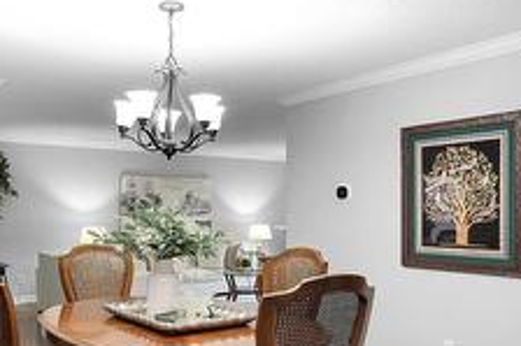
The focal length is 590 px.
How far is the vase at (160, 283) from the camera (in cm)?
279.5
